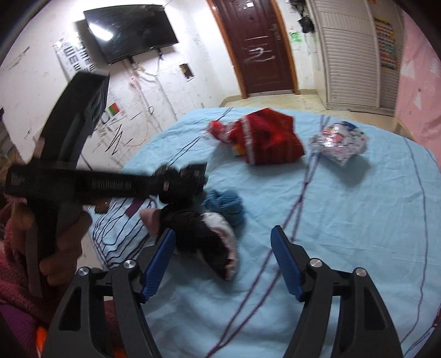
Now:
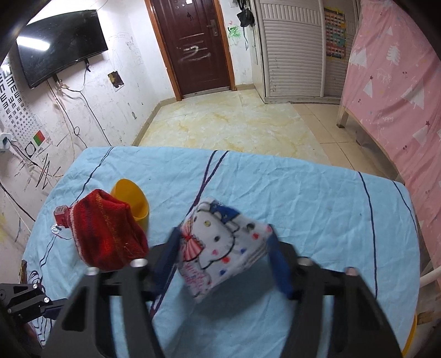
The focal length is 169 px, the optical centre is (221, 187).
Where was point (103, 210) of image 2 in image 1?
[279, 116]
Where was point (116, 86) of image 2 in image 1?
[187, 77]
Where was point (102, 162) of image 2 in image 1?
[226, 114]
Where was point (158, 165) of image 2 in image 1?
hidden
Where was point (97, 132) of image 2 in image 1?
[170, 115]
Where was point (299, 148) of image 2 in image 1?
hidden
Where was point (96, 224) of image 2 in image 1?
[269, 125]
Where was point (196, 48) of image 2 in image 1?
[260, 50]
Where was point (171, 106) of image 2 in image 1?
[237, 103]
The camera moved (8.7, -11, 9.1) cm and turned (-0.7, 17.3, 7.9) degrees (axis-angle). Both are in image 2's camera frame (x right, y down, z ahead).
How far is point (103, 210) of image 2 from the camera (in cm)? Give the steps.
Match in image 1: (279, 116)
Lens distortion: too large to triangulate
Estimated depth: about 10.3 cm
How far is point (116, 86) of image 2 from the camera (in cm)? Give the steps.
Match in image 1: (187, 77)
Lens distortion: too large to triangulate
Estimated depth: about 123.7 cm
